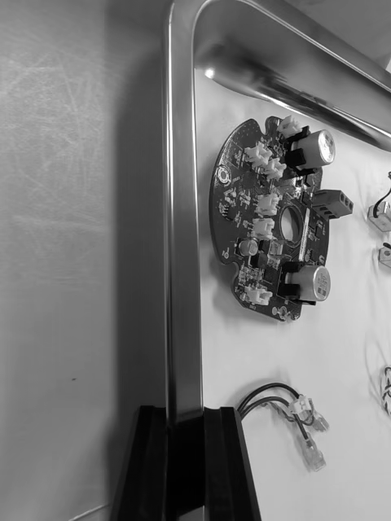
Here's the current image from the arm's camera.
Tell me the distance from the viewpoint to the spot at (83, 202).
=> 4.4 in
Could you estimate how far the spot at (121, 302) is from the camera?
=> 4.6 in
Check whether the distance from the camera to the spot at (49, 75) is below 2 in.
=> No
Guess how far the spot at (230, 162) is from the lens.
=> 5.5 in
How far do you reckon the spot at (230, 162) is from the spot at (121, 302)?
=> 3.0 in
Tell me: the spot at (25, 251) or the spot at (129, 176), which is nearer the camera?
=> The spot at (25, 251)
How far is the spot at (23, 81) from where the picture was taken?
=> 4.1 in
